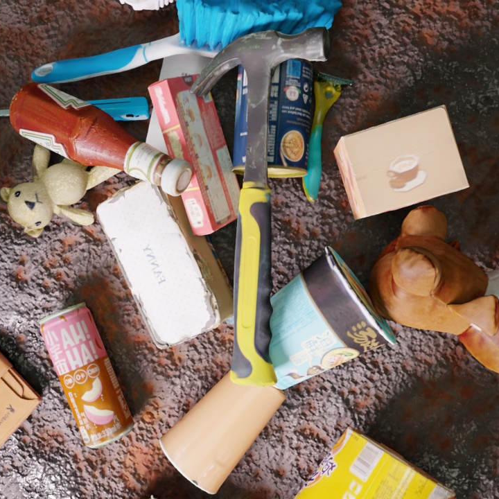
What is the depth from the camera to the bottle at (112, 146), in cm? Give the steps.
Edges: (12, 99), (189, 184)
True size across the view ≈ 19.4 cm
Size in the image = √((189 - 12)² + (184 - 99)²) = 196 px
Focal length ≈ 640 px
Distance from the camera = focal length · true size / size in the image = 640 · 19.4 / 196 = 63.3 cm
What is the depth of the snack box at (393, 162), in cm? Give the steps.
Edges: (342, 181), (457, 146)
True size across the view ≈ 11.5 cm
Size in the image = √((457 - 342)² + (181 - 146)²) = 120 px
Distance from the camera = focal length · true size / size in the image = 640 · 11.5 / 120 = 61.3 cm
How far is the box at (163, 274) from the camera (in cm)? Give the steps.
Edges: (133, 184), (201, 334)
True size across the view ≈ 17.0 cm
Size in the image = √((201 - 133)² + (334 - 184)²) = 165 px
Distance from the camera = focal length · true size / size in the image = 640 · 17.0 / 165 = 65.9 cm
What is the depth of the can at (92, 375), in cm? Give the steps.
Edges: (61, 311), (113, 442)
True size across the view ≈ 15.2 cm
Size in the image = √((113 - 61)² + (442 - 311)²) = 141 px
Distance from the camera = focal length · true size / size in the image = 640 · 15.2 / 141 = 69.0 cm
